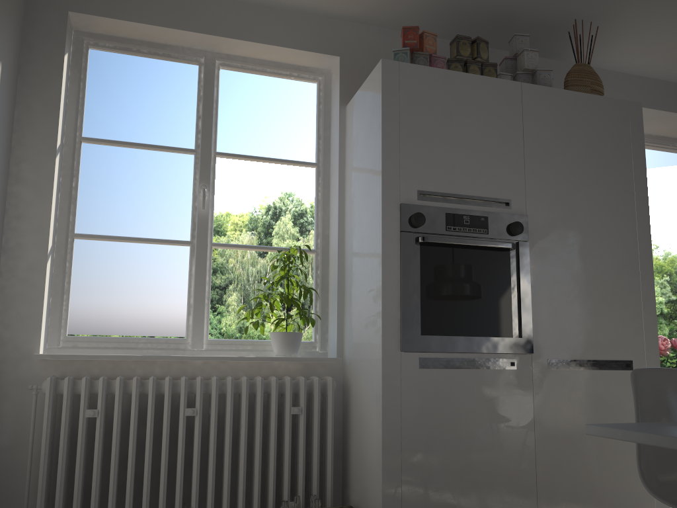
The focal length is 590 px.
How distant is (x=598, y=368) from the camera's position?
2606mm

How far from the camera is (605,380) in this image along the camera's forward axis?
103 inches

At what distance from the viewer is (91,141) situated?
2769 millimetres

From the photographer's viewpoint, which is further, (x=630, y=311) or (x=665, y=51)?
(x=665, y=51)

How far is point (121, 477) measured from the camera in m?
2.45

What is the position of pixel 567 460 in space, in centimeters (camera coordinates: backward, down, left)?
(-250, 78, -98)

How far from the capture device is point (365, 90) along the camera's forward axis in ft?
8.80

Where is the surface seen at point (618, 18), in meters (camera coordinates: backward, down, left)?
(-3.01, -1.33, -1.44)

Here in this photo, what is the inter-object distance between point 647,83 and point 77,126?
3.28m

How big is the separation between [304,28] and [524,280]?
1671 millimetres

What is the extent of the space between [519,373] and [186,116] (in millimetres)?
2000

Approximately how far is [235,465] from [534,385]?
1349 mm

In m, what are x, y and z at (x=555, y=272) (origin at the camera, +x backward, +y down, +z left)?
(-2.61, -0.02, -0.96)

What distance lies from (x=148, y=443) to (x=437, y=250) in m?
1.42

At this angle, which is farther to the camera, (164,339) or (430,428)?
(164,339)

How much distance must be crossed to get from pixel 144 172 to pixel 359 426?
1574 mm

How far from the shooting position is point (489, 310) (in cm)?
249

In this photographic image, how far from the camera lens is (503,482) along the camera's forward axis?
2.40m

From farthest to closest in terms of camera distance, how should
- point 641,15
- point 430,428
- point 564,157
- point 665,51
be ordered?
point 665,51 > point 641,15 > point 564,157 > point 430,428

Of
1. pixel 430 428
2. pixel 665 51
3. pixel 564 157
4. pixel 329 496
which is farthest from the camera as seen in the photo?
pixel 665 51

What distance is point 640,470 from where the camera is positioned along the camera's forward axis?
1679mm

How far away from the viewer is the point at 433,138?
252 cm
